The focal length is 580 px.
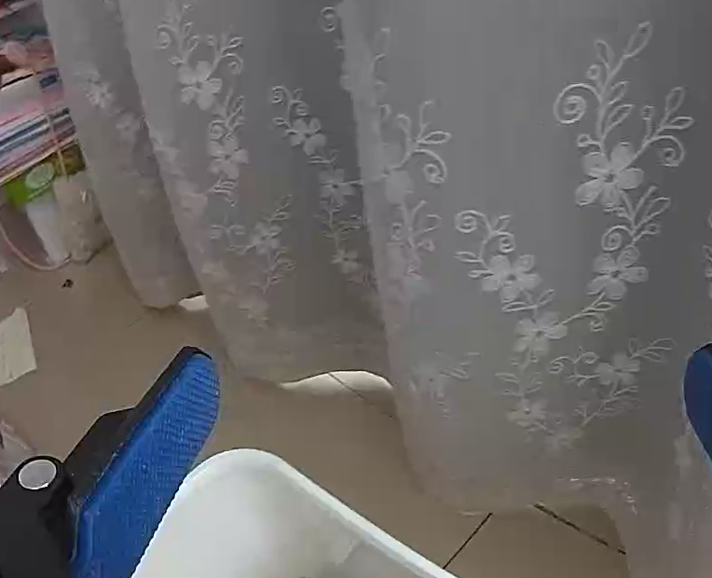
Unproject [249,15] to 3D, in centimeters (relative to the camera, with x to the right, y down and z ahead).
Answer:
(-8.8, -20.4, 40.0)

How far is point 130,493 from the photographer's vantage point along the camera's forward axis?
8.5 cm

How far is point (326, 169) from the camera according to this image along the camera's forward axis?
494 mm

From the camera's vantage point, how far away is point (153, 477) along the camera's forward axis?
92mm

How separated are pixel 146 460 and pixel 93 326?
34.45 inches

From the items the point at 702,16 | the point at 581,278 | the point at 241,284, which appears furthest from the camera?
the point at 241,284

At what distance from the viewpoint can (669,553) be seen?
0.371 metres

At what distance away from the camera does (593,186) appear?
0.272m

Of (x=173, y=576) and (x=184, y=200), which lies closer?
(x=173, y=576)

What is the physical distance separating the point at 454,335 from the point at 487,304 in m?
0.035

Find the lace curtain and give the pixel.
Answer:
(594, 52)

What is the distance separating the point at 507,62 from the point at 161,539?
0.350 m

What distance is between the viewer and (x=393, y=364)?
43.4 centimetres

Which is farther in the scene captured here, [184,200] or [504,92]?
[184,200]

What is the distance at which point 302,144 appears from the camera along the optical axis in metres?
0.481

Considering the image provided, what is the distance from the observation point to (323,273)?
0.580m

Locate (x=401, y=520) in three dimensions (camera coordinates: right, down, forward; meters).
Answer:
(0.040, 0.255, 0.594)

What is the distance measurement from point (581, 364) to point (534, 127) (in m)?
0.185
